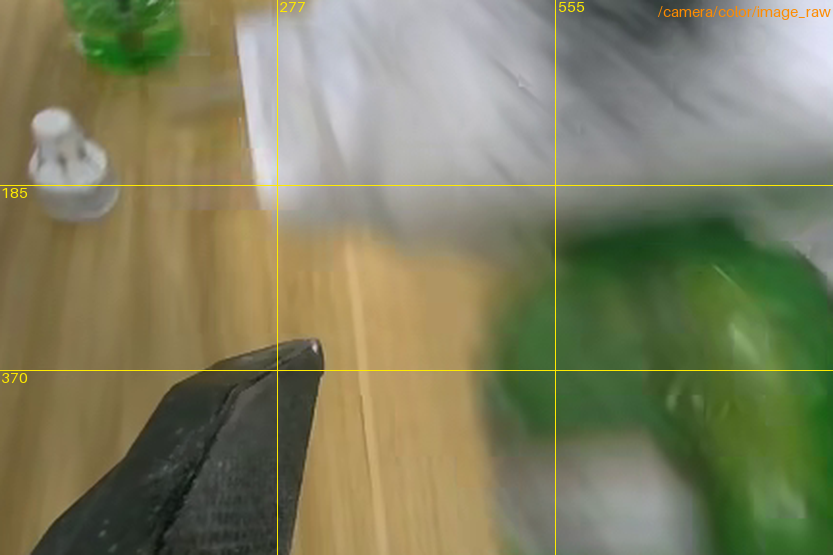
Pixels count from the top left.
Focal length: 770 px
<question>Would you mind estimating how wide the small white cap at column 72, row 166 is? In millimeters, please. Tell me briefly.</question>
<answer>27 mm or so.</answer>
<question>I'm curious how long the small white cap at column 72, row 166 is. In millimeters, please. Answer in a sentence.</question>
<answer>I make the small white cap at column 72, row 166 about 46 mm.</answer>
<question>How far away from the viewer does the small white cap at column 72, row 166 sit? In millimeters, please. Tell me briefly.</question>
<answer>Close to 274 mm.</answer>
